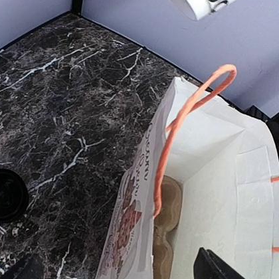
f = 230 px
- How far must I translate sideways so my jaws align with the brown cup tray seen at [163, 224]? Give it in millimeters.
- right by 81 millimeters
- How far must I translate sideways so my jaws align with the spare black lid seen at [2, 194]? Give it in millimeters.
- left by 195 millimeters
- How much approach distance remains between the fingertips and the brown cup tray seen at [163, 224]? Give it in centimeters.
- 22.3 centimeters
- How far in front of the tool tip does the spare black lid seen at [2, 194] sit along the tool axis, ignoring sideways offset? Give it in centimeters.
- 22.5 centimeters
